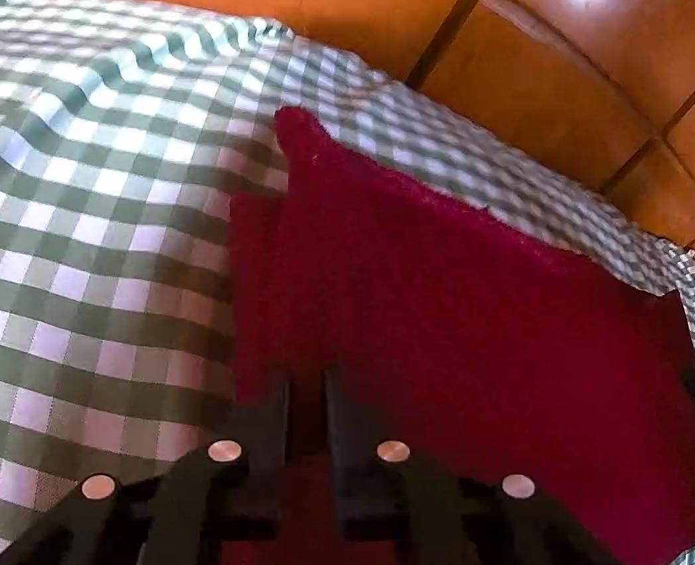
What distance is the surface at (605, 150) from the camera at? Roughly is fine. Answer in a sentence. The distance from the camera to the surface at (605, 150) is 52 cm.
What distance is the dark red fuzzy cloth at (468, 321) from the camera at? Roughly is fine. Answer in a sentence. The distance from the camera to the dark red fuzzy cloth at (468, 321) is 19 cm.
What distance is the surface at (576, 346) from the camera at? Roughly is fine. Answer in a sentence. The distance from the camera to the surface at (576, 346) is 22 cm.
What distance is the surface at (427, 113) from the camera at? Roughly is fine. Answer in a sentence. The distance from the camera to the surface at (427, 113) is 38 cm.
